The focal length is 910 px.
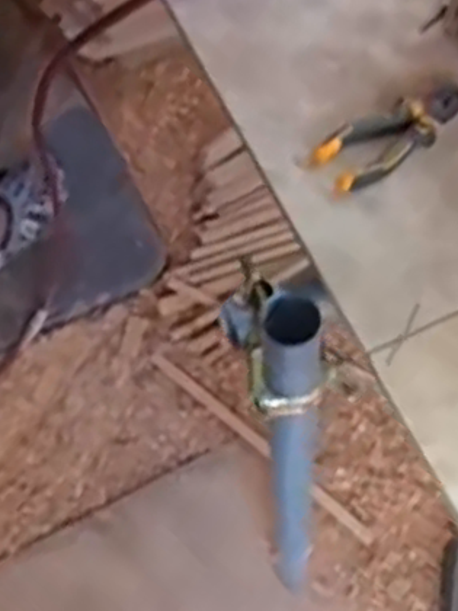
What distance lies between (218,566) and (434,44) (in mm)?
911

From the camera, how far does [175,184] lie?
1.67 metres

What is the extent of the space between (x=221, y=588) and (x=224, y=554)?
0.05m

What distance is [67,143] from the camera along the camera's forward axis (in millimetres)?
1721

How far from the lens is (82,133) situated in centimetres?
172.6

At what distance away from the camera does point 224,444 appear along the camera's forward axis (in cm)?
152.1

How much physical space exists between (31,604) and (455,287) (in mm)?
947

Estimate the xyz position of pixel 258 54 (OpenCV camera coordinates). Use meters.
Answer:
(0.026, -0.226, 0.837)

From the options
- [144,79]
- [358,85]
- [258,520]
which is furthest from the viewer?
[144,79]

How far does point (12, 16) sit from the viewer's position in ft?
6.10

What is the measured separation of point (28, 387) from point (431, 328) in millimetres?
969

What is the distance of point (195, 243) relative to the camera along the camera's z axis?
64.52 inches

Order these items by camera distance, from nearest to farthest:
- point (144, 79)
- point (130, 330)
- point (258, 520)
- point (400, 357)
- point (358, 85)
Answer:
point (400, 357) → point (358, 85) → point (258, 520) → point (130, 330) → point (144, 79)

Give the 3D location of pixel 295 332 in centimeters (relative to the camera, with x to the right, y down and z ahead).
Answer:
(5.1, 2.1, 69.6)

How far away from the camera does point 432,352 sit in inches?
28.60

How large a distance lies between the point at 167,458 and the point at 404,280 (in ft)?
2.77

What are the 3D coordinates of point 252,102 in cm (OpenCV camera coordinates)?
(2.1, -17.8, 81.3)

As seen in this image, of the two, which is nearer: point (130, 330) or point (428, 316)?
point (428, 316)

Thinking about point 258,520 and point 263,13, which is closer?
point 263,13

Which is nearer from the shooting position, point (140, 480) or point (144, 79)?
point (140, 480)

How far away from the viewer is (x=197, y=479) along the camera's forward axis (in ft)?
4.89

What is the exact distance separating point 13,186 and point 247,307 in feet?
2.94

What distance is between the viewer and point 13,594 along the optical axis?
1399 mm
